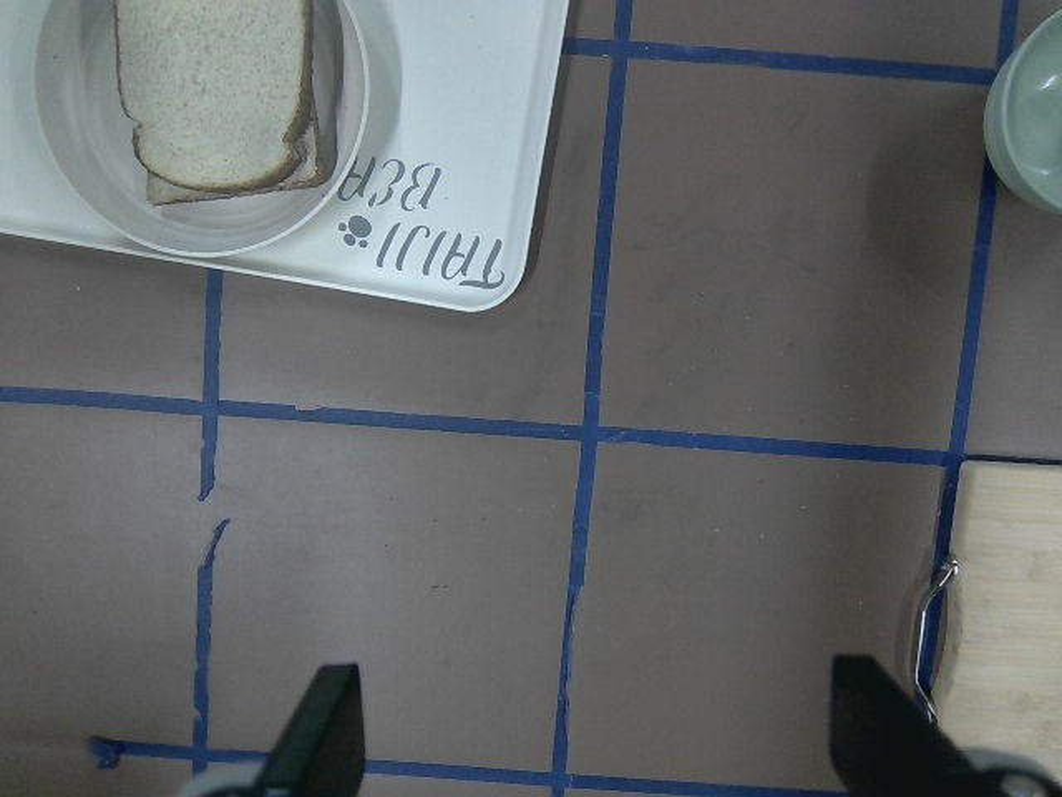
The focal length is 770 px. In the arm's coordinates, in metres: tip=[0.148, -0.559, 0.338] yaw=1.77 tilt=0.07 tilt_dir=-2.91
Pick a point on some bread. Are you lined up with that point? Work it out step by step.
Bread: at (216, 83)
Going straight down, the gripper lands at: (556, 463)
Error right in the image ~ -0.187 m
Error up in the image ~ 0.227 m
Image right, in the arm's axes = (cos(yaw), sin(yaw)) = (cos(1.77), sin(1.77)) = (-0.198, 0.980)
Image up, in the arm's axes = (-sin(yaw), cos(yaw)) = (-0.980, -0.198)
Move = error right * image right + error up * image up = -0.187 * (-0.198, 0.980) + 0.227 * (-0.980, -0.198) = (-0.185, -0.228) m
New position = tip + move = (0.148, -0.559) + (-0.185, -0.228) = (-0.037, -0.787) m
Distance to move = sqrt((-0.185)**2 + (-0.228)**2) = 0.294 m
Lined up (within 0.02 m)? 0.294 >= 0.02, so no
